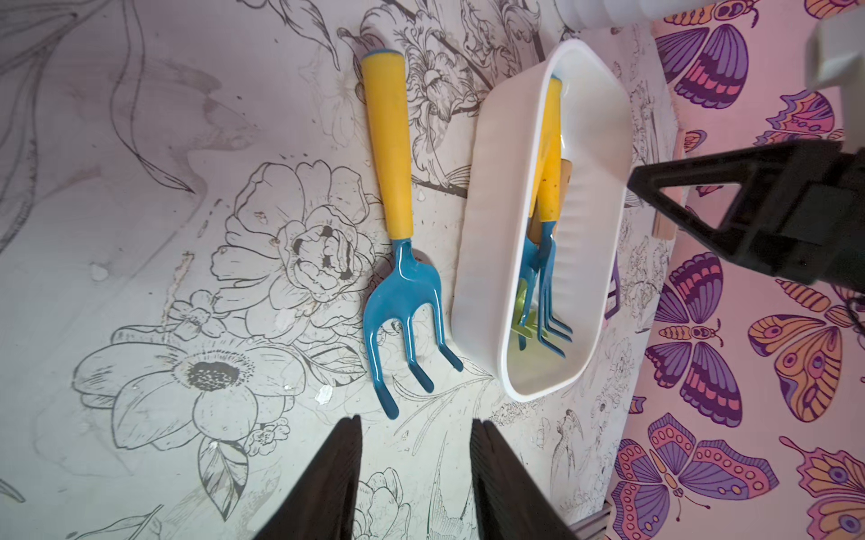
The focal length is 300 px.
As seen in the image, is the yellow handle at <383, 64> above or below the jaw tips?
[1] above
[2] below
1

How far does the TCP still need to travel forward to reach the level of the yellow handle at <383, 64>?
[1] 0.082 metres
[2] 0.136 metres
2

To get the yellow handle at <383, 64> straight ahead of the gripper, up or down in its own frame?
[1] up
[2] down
1

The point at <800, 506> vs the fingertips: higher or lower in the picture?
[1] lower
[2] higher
1

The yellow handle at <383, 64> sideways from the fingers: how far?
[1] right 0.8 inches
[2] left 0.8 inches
2

